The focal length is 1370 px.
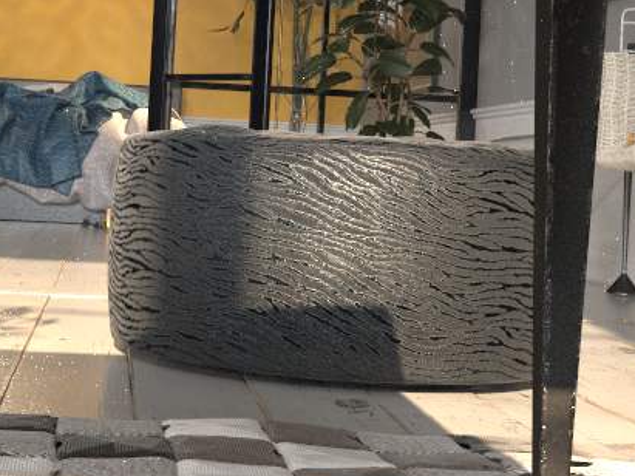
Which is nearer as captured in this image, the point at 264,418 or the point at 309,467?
the point at 309,467

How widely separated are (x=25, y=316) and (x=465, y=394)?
93 centimetres

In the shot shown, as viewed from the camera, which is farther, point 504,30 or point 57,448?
point 504,30

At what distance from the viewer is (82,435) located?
1.33m

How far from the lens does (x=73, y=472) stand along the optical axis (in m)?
1.20

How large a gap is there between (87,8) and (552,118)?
7.73 metres

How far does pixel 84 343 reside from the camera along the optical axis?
2.17 metres

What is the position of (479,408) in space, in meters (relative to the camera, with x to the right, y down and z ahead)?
(0.20, 0.22, 1.80)

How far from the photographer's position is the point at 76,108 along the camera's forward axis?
6.31m

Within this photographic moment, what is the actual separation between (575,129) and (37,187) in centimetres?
544

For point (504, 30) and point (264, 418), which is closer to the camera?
point (264, 418)

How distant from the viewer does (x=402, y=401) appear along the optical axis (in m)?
1.82

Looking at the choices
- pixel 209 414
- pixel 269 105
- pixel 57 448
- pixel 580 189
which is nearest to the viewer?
pixel 580 189

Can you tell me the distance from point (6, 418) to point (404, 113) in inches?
182

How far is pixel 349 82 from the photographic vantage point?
5.85 m

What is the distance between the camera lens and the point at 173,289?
190cm

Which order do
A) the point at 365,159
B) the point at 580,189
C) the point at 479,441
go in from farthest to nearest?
1. the point at 365,159
2. the point at 479,441
3. the point at 580,189

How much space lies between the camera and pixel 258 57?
211 inches

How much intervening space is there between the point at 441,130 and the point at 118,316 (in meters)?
4.01

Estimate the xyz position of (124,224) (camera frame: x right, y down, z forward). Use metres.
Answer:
(-0.28, -0.02, 2.01)

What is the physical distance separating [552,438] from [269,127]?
503 cm

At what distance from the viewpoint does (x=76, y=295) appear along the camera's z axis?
2909mm

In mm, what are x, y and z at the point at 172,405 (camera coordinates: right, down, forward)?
(-177, 202, 1669)
